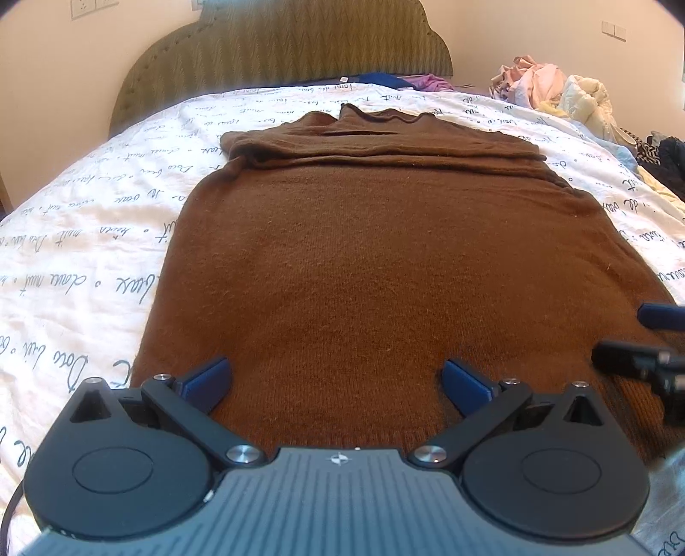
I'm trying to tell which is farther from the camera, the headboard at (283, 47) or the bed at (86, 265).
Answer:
the headboard
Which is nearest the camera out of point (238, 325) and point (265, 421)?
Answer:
point (265, 421)
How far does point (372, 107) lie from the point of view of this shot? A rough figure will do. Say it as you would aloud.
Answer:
fifty-two centimetres
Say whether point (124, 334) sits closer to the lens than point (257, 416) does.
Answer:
nope
